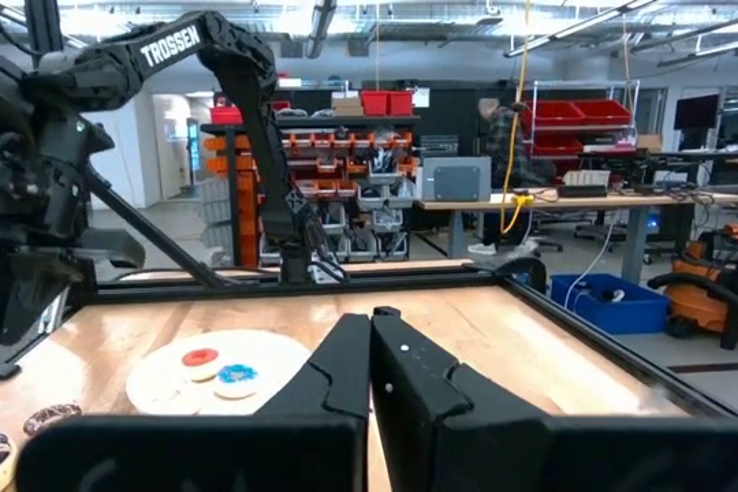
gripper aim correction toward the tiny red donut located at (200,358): Left: 0.15 m, then down: 0.24 m.
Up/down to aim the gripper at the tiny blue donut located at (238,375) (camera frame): Down.
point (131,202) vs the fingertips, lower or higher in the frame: Higher.
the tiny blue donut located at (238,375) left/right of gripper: Left.
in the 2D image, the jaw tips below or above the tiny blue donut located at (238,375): Above.
